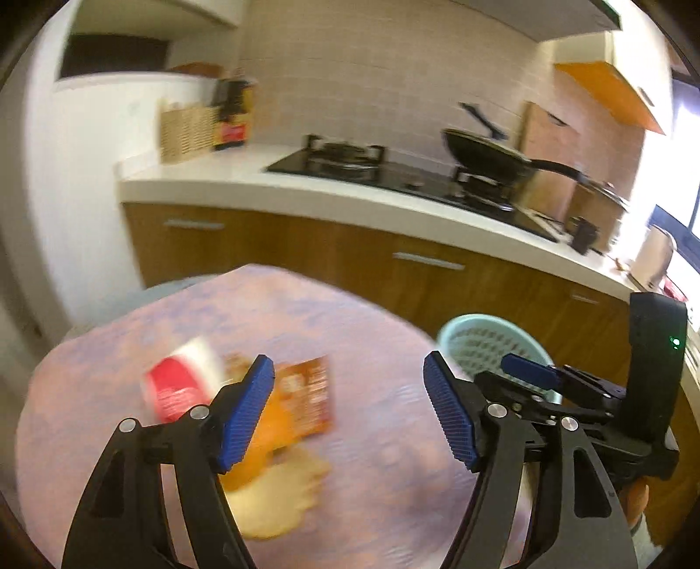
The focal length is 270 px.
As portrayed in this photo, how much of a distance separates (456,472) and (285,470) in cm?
16.0

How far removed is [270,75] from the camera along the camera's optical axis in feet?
2.35

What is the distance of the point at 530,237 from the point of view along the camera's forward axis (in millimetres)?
486

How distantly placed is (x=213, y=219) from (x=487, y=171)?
669 mm

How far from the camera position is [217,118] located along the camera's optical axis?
0.60 metres

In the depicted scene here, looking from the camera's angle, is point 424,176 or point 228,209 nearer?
point 228,209

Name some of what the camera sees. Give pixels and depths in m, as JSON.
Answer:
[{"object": "brown wrapper", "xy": [309, 398], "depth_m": 0.224}, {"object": "orange peel", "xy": [258, 442], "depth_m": 0.162}, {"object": "pale flat scrap", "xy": [280, 495], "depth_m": 0.155}]

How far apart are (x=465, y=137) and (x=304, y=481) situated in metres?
0.73

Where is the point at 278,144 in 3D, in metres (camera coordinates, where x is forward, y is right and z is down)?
(0.866, -0.264, -0.540)

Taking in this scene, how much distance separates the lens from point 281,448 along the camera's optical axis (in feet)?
0.60

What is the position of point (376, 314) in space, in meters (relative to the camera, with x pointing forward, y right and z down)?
(0.362, 0.036, 0.033)

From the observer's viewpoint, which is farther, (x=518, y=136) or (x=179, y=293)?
(x=518, y=136)

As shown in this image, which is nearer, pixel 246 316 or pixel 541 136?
pixel 246 316

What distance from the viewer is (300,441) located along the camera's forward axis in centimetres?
21.0

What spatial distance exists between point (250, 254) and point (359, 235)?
0.22 metres

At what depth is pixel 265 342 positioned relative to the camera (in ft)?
0.95

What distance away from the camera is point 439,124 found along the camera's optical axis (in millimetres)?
813

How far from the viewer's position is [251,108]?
75.3 cm
